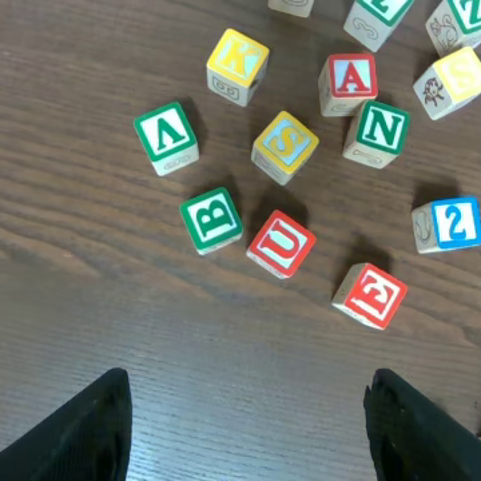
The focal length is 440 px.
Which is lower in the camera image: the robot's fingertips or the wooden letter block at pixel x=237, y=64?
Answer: The robot's fingertips
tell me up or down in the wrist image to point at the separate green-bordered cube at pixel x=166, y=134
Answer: Up
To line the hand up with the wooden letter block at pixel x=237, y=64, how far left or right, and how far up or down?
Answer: Left: 5 millimetres and up: 52 millimetres
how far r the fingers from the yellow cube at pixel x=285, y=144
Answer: 194 millimetres
